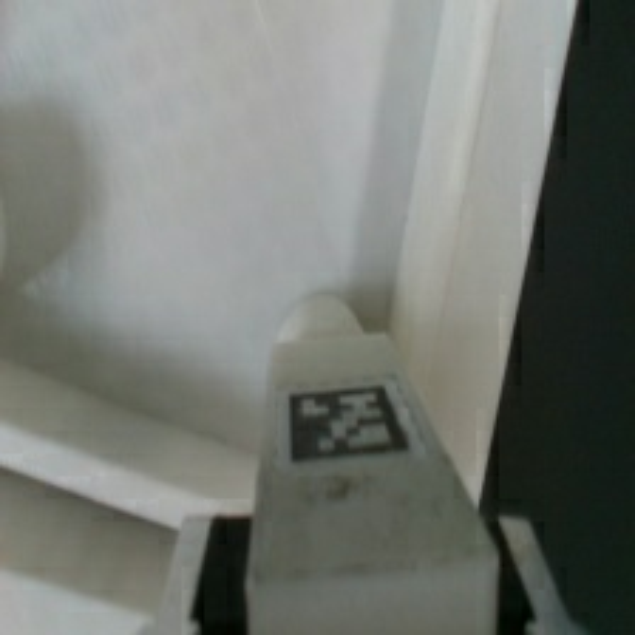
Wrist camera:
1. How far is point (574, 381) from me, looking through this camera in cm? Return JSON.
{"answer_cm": 16.1}
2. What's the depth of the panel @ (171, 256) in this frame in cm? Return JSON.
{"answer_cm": 14.2}
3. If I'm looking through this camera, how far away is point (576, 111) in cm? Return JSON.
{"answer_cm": 15.1}
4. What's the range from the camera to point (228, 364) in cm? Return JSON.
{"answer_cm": 14.7}
